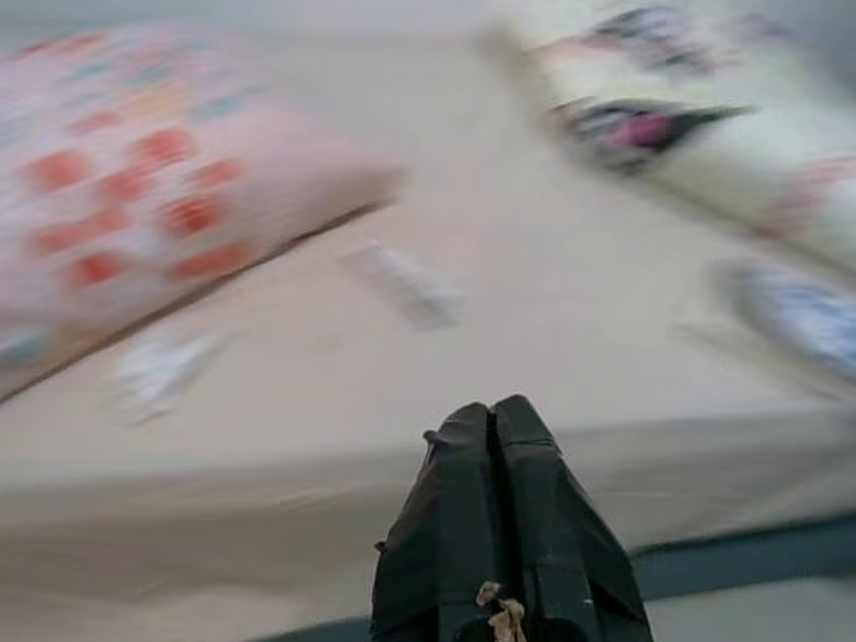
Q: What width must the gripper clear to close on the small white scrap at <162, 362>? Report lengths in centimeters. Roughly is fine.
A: Approximately 8 cm.
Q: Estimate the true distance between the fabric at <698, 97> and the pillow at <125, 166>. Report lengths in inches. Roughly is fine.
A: Best guess: 26 in.
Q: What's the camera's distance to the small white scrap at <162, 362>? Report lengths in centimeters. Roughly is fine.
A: Maybe 50 cm.
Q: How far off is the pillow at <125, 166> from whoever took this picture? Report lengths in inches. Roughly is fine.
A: The depth is 19 in.
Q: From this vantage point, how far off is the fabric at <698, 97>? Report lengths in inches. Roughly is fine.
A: Looks like 30 in.
